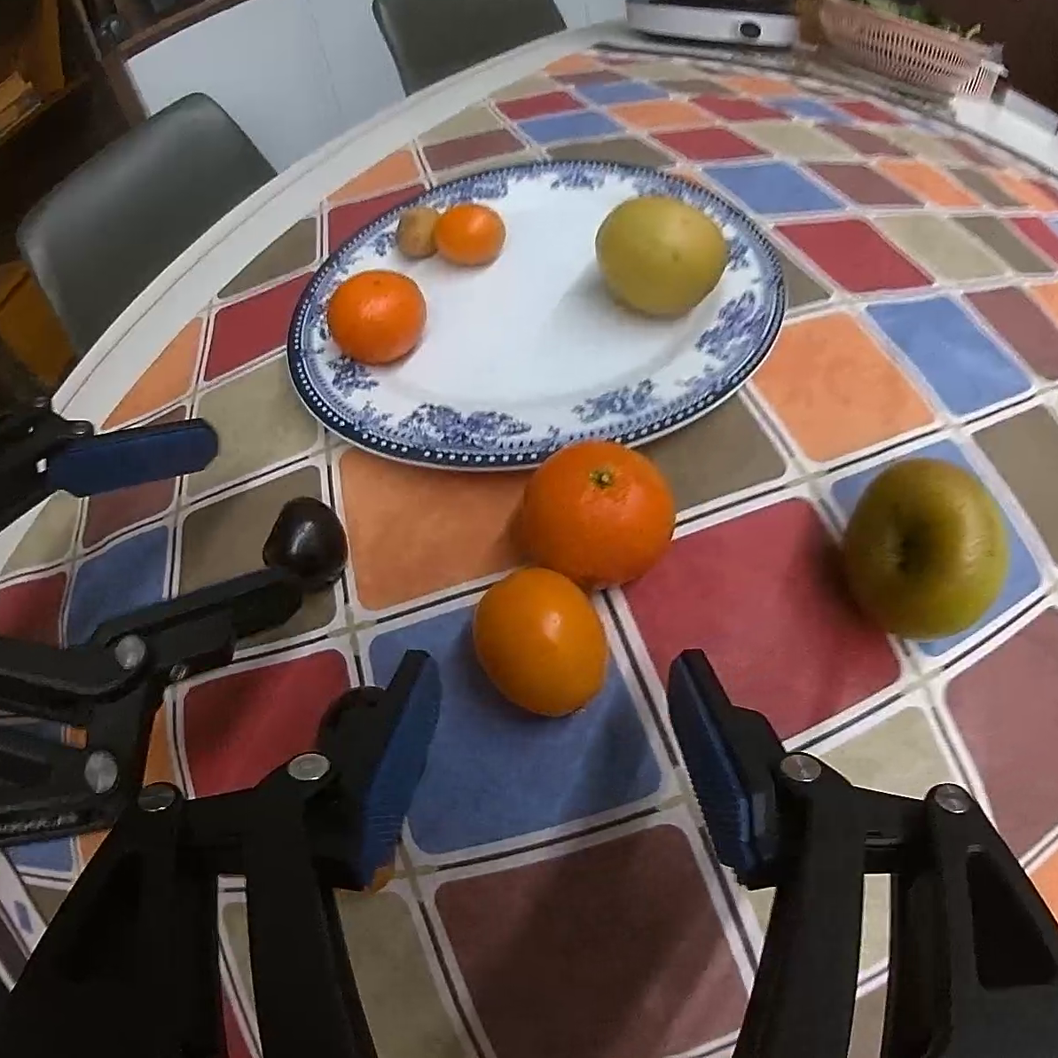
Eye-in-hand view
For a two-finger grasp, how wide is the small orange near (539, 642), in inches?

About 1.2 in, judging by the image.

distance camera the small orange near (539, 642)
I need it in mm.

I'd say 122 mm.

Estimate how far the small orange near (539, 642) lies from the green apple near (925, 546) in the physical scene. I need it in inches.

~3.8 in

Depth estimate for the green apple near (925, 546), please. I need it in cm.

Around 11.0 cm.

